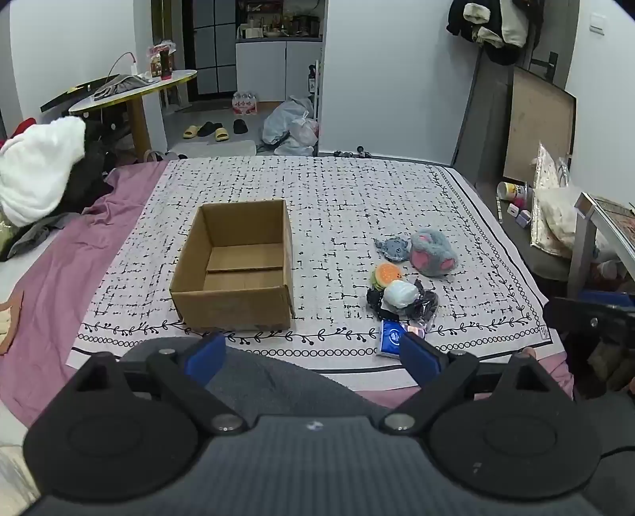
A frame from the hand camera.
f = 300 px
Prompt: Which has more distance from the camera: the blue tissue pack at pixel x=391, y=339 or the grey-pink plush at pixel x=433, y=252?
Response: the grey-pink plush

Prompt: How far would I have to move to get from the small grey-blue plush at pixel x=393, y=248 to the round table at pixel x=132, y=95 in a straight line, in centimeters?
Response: ~93.2 cm

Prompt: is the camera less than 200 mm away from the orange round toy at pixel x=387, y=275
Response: no

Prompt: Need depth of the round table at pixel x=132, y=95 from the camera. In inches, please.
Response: ~28.2 in

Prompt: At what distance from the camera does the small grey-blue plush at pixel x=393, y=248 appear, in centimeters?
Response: ~56.4 cm

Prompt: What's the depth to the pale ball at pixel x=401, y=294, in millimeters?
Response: ~424 mm

